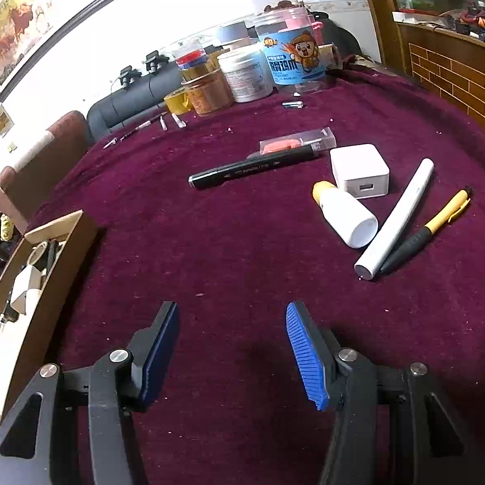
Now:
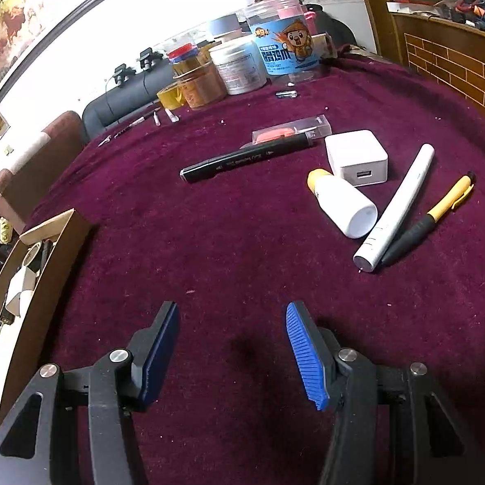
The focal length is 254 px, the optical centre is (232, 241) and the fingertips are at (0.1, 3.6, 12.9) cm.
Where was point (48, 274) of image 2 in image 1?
[56, 274]
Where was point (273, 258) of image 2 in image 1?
[279, 265]
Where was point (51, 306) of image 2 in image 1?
[58, 305]
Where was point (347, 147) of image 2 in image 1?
[351, 161]
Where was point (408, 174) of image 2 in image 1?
[408, 188]
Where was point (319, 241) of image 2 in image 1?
[323, 250]
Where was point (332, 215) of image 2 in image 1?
[335, 226]
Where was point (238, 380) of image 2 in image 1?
[244, 381]
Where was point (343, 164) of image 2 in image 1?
[347, 177]
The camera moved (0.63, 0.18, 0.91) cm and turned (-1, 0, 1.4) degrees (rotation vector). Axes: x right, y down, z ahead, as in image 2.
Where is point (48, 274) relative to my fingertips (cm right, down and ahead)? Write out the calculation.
In image 1: (56, 274)
Lens distortion: too large to triangulate
Depth by eye: about 22.1 cm
Right of the camera: about -20.1 cm
Down from the camera: about 3.6 cm
From the fingertips = (right, down, depth) - fingertips = (-20.1, 3.6, 22.1) - (0.1, 3.6, 12.9) = (-20.2, 0.0, 9.2) cm
Between the fingers? no
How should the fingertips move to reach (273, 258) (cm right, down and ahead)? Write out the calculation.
In image 1: (279, 265)
Lens distortion: small
Corrected for the turn = (279, 265) rotated by (1, 0, -1.4) degrees = (279, 259)
Shift in x = 279 - 273 = 6 px, too small to triangulate
Depth by eye: about 17.0 cm
Right of the camera = (x - centre x) * depth / focal length = (273 - 232) * 17.0 / 254 = 2.7 cm
Down from the camera = (y - centre y) * depth / focal length = (258 - 241) * 17.0 / 254 = 1.1 cm
From the fingertips = (right, down, depth) - fingertips = (2.7, 1.1, 17.0) - (0.1, 3.6, 12.9) = (2.6, -2.5, 4.1) cm
Between the fingers? no
